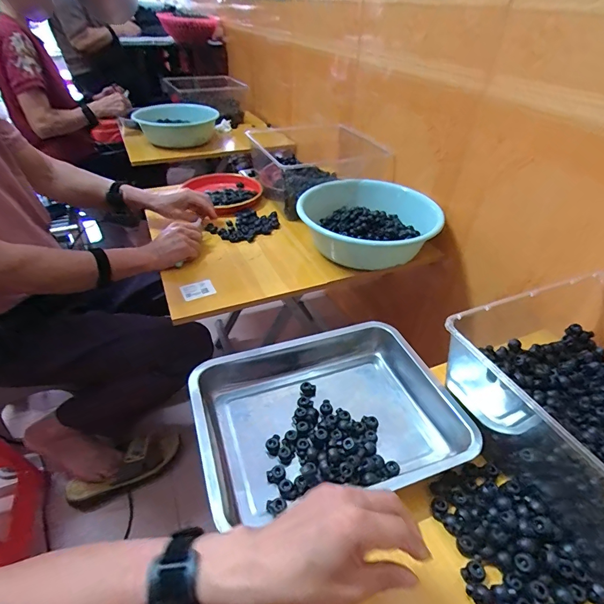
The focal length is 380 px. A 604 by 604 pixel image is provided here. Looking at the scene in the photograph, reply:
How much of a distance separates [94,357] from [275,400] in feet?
1.514

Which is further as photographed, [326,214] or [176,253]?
[326,214]

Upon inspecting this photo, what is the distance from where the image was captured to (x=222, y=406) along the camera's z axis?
20.93 inches

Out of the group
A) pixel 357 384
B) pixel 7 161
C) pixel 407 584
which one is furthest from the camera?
pixel 7 161

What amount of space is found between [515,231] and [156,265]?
689mm

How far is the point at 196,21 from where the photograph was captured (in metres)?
2.334

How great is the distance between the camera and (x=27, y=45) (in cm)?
127.2

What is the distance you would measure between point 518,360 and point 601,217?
0.848ft

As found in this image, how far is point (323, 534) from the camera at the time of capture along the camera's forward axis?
27.6 centimetres

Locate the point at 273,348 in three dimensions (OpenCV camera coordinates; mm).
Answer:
(-41, 67, 556)

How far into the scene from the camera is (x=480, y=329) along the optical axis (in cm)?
79.8

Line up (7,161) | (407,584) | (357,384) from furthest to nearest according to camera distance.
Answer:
(7,161), (357,384), (407,584)

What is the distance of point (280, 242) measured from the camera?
95.1 cm

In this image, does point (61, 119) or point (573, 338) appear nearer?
point (573, 338)

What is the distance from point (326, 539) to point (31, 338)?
71.1 centimetres

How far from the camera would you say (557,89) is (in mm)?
583

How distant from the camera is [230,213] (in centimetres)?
96.9

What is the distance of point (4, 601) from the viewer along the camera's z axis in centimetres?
27.8

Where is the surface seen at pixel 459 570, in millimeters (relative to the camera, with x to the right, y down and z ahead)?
(155, 263, 376)

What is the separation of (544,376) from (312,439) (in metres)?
0.323

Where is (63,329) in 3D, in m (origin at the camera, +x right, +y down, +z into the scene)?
(-0.478, 0.055, 0.767)

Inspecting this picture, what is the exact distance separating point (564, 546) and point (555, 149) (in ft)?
1.822

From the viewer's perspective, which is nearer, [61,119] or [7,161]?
[7,161]
